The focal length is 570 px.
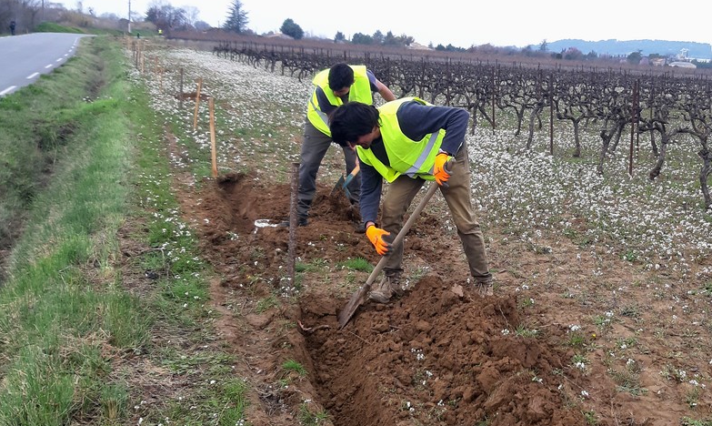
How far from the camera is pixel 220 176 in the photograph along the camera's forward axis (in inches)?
388

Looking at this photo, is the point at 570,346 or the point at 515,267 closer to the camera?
the point at 570,346

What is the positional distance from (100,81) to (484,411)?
23.3 meters

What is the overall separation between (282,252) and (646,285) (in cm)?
418

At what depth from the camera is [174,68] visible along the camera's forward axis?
29.4 metres

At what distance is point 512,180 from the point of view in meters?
11.4

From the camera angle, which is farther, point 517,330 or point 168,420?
point 517,330

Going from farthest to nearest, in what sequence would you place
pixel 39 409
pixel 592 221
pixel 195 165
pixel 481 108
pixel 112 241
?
pixel 481 108 → pixel 195 165 → pixel 592 221 → pixel 112 241 → pixel 39 409

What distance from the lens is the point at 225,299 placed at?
561 cm

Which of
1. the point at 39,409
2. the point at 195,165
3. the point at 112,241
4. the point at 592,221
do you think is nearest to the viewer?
the point at 39,409

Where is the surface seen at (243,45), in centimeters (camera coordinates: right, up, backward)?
(-1192, 1780, -6091)

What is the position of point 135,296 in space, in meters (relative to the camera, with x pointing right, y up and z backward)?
(-1.96, -0.74, -5.15)

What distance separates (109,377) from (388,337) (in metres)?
2.14

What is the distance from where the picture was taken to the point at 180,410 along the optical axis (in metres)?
3.84

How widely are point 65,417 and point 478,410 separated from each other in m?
2.64

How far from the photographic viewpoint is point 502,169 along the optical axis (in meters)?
12.5

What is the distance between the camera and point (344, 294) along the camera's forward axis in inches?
228

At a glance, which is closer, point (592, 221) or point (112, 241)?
point (112, 241)

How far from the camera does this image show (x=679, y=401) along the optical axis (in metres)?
4.17

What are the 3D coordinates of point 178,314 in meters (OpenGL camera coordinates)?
(-1.57, -0.90, -5.14)

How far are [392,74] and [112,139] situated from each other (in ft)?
83.5

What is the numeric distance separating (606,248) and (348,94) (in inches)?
158

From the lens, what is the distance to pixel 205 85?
74.2ft
